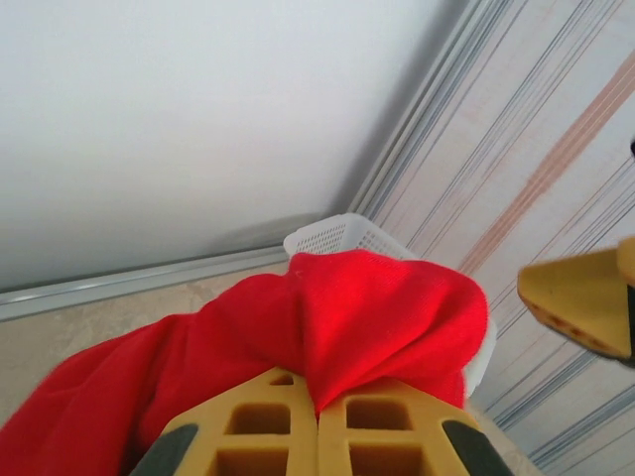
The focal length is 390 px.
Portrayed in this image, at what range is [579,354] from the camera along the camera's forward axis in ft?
2.003

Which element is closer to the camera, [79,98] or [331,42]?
[79,98]

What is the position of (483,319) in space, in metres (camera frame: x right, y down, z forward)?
(0.037, 0.018, 0.084)

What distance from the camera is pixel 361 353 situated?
2.94 inches

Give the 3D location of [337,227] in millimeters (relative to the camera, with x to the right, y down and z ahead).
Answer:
(47, -15, 750)

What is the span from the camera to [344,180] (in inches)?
34.51

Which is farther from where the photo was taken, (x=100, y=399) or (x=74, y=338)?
(x=74, y=338)

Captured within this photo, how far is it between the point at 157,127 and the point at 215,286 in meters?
0.254

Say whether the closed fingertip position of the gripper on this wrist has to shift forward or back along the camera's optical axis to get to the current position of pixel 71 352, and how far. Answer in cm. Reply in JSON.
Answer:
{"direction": "forward", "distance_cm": 34.1}

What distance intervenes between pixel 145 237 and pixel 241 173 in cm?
18.7

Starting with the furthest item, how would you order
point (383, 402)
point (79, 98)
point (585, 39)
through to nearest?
1. point (585, 39)
2. point (79, 98)
3. point (383, 402)

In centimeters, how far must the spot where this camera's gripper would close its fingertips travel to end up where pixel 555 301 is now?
16.3

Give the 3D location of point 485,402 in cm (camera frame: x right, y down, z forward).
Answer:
(32.2, 31.2, 71.8)

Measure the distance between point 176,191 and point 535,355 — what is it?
65.3 centimetres

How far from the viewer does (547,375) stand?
2.119 ft

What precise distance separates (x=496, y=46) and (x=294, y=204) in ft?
1.523

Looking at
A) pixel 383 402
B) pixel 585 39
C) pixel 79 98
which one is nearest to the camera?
pixel 383 402

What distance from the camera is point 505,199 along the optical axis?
66.4cm

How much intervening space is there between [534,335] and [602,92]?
394mm

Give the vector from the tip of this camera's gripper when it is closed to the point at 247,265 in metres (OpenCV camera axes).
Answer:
(-0.119, 0.019, 0.601)

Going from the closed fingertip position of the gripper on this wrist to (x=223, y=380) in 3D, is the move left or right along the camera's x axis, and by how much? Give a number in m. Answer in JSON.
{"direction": "left", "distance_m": 0.020}

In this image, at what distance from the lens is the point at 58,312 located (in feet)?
1.528

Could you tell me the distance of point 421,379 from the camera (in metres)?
0.081

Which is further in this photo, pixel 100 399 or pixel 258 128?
pixel 258 128

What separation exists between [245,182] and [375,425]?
0.630 meters

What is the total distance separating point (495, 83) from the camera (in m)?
0.652

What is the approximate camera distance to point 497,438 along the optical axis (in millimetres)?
619
